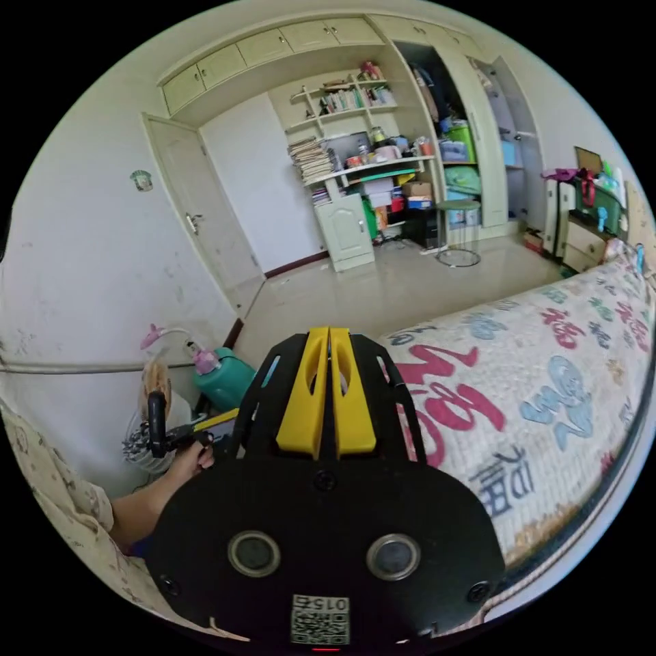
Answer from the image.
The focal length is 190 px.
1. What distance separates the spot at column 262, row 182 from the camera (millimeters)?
2260 mm
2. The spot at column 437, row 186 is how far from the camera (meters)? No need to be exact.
1.78 m
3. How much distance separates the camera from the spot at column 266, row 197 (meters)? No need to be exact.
2.42 m
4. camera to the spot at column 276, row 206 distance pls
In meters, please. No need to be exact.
2.52 m
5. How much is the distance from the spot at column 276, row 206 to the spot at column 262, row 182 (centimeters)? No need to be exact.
44 cm
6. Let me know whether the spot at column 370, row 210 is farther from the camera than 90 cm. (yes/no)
yes
